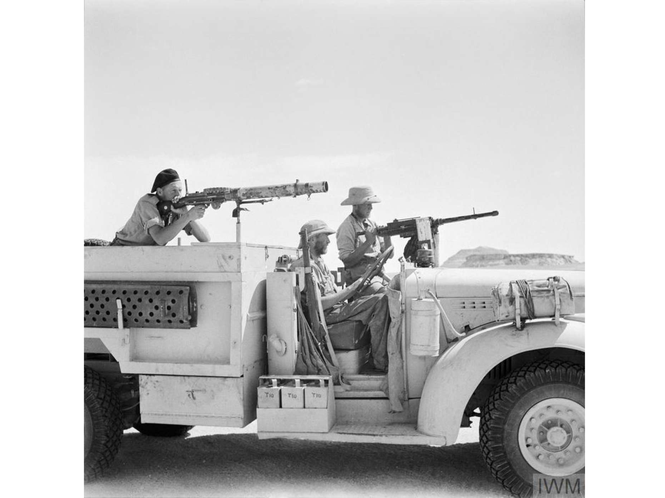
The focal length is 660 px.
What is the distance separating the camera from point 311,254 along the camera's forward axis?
4946 mm

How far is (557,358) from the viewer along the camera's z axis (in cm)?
433

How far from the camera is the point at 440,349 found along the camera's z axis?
4545 millimetres

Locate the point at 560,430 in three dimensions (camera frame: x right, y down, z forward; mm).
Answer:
(1405, 1119, 4027)

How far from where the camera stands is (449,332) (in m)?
4.50

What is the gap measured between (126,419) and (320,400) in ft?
5.57

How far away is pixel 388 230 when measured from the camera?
21.2ft

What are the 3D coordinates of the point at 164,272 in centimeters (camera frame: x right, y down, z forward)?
(-115, 16, 450)

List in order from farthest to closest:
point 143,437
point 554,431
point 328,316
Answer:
point 143,437, point 328,316, point 554,431

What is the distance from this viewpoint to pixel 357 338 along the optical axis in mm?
4714

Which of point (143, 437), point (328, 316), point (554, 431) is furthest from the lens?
point (143, 437)

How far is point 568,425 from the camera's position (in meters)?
4.04

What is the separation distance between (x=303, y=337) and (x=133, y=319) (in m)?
1.17

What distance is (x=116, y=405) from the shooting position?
4.77m

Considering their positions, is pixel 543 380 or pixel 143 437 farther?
pixel 143 437

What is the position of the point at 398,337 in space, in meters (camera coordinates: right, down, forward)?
(0.45, 0.61, 4.50)

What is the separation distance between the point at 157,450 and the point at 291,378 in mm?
1708

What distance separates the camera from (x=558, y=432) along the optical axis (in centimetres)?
403

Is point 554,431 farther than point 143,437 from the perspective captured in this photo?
No

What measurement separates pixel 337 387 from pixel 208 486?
1.13m

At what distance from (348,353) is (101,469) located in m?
1.95

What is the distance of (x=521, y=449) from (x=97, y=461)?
2.91 m

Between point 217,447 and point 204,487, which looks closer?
point 204,487
